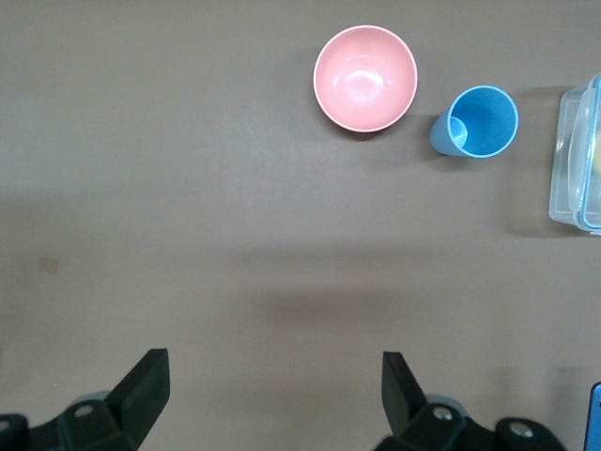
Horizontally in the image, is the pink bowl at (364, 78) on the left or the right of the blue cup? Left
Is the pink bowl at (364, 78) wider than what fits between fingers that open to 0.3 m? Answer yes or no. No
